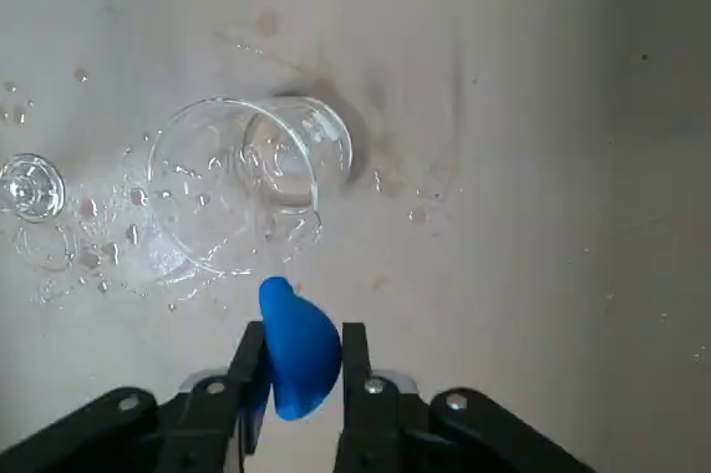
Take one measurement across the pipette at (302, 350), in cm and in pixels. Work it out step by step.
Actual size ≈ 3.5 cm
Opposite edges: (295, 294), (311, 412)
Size in the image = sqrt((311 - 295)^2 + (412 - 294)^2) = 119 px
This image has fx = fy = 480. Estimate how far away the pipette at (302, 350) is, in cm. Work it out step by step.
Distance from the camera = focal length * actual size / size in the image = 480 * 3.5 / 119 = 14.1 cm
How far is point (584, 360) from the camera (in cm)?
34.6
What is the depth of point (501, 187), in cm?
33.3
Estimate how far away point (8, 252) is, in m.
0.43
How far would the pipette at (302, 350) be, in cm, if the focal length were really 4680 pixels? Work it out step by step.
Distance from the camera = focal length * actual size / size in the image = 4680 * 3.5 / 119 = 137.6 cm
